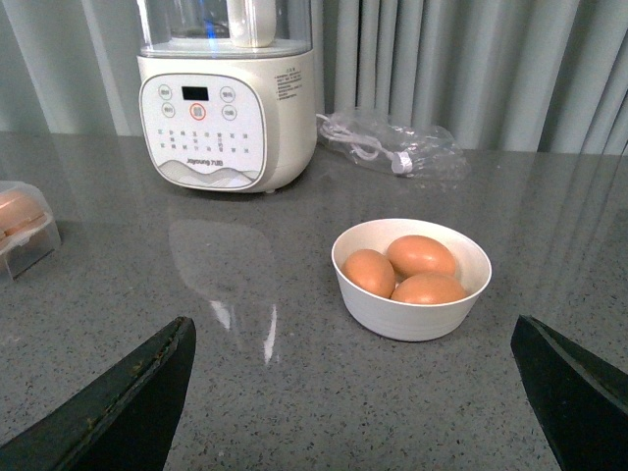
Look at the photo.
Query: what depth is the white bowl at 412,314 at
A) 18.8 in B) 10.1 in
Result: B) 10.1 in
Query: Would you say the white appliance at 228,112 sits under 30 in away from the camera?
A) No B) Yes
Result: B) Yes
Query: How far away does pixel 29,416 sit from the point where this was shot?
A) 5.8 in B) 9.2 in
Result: B) 9.2 in
Query: Camera-to-pixel 451,57 range?
A) 24.7 in B) 12.9 in C) 6.7 in D) 47.3 in
Result: A) 24.7 in
